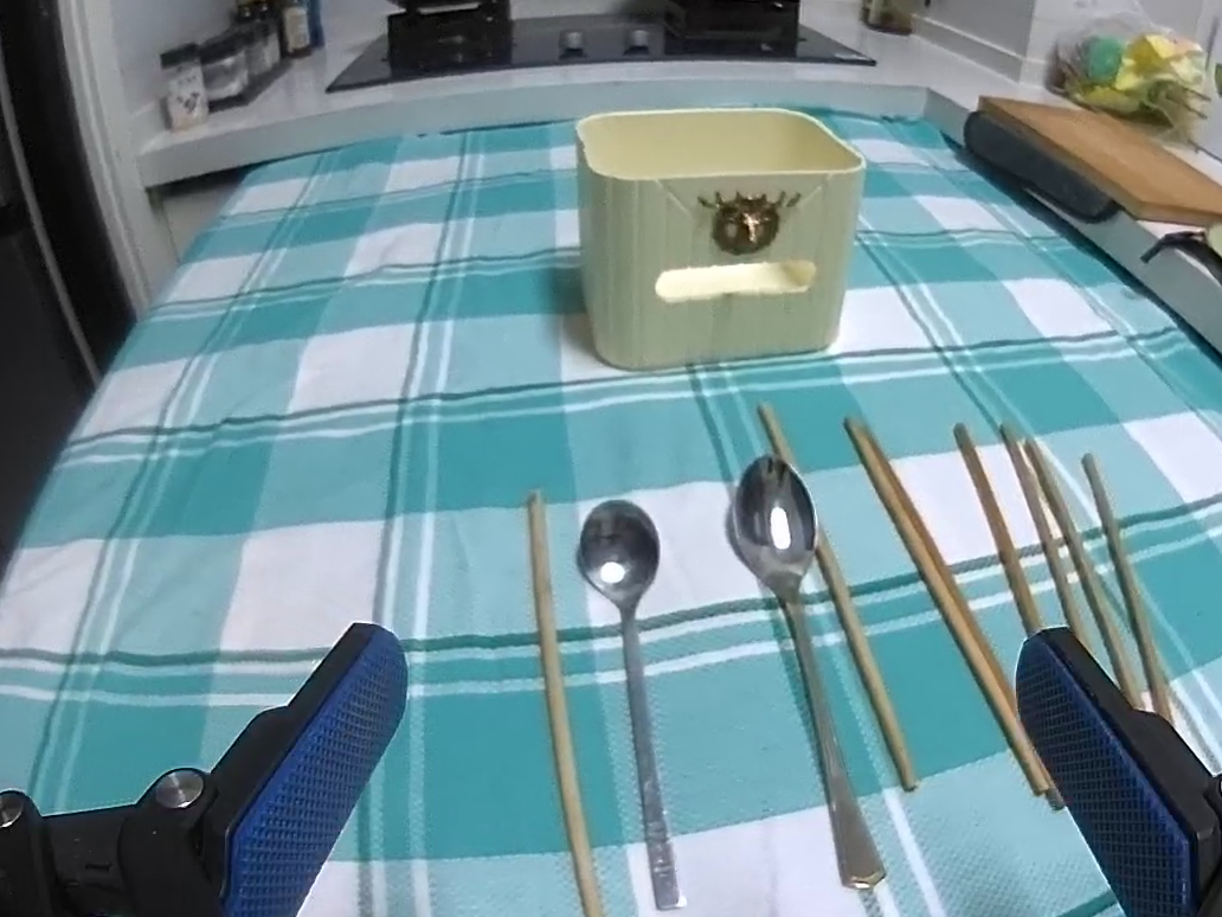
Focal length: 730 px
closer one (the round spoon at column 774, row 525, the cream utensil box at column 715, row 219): The round spoon
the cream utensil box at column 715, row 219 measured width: 159 millimetres
